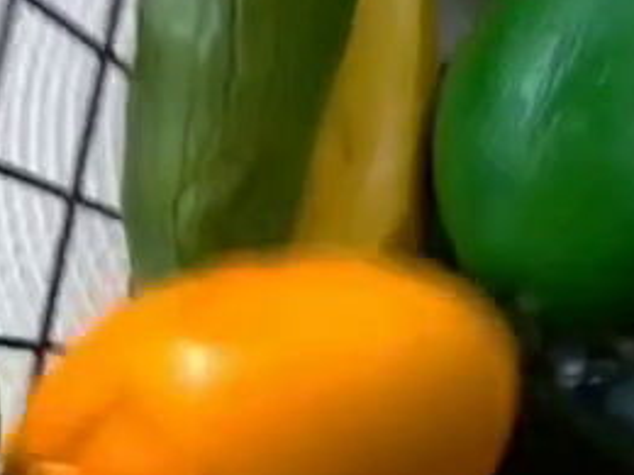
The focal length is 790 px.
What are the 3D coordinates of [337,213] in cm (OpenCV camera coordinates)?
(0.3, -0.4, 14.7)

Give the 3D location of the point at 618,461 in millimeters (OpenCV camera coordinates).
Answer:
(30, 23, 85)

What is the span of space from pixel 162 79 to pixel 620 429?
8.1cm

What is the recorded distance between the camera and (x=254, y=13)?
0.123 metres

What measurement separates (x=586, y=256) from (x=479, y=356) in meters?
0.052

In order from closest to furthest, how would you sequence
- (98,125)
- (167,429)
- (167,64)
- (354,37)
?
(167,429)
(167,64)
(354,37)
(98,125)

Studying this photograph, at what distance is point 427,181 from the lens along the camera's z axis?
0.507ft

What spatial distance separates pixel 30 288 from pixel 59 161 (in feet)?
0.120

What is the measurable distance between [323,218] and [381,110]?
0.023 meters

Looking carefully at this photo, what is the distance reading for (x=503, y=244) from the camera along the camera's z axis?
0.457 feet

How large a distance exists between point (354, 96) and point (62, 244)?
0.330ft

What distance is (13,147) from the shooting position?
0.216 m

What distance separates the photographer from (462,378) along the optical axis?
0.088 meters

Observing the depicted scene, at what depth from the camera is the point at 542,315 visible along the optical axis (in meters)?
0.143

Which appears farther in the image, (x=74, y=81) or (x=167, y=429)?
(x=74, y=81)

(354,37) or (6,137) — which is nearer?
(354,37)

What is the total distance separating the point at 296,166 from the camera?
0.446 feet

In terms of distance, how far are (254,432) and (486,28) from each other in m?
0.096

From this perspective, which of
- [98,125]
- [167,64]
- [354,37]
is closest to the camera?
[167,64]

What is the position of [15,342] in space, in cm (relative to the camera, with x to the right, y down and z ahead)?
(-8.1, 2.8, 20.3)

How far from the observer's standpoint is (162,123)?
12.5 centimetres

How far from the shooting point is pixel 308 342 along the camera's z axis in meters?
0.082

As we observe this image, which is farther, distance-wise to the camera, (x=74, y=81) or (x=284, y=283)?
(x=74, y=81)
